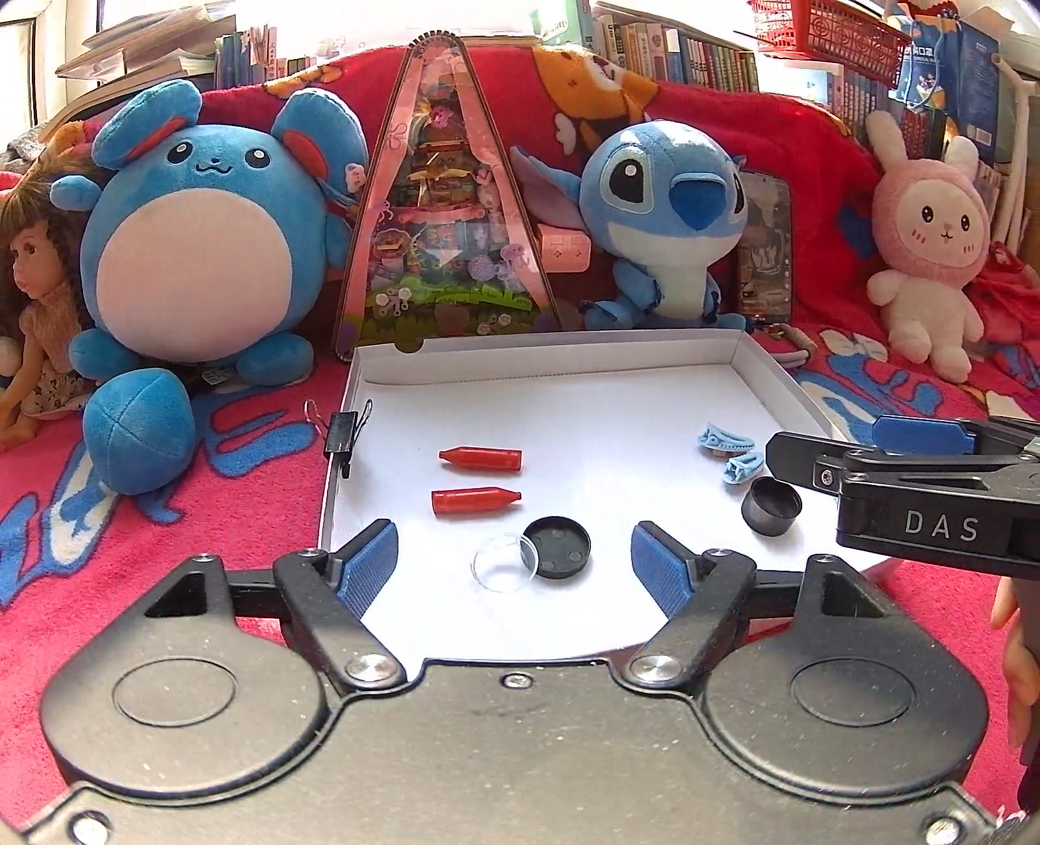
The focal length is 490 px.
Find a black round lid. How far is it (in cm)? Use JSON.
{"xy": [561, 541], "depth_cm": 23.1}
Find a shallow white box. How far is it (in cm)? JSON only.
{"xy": [604, 415], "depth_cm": 31.7}
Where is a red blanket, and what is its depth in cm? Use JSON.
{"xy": [536, 95], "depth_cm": 36.4}
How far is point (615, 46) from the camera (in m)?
0.390
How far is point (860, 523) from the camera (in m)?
0.095
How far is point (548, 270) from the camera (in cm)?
37.6
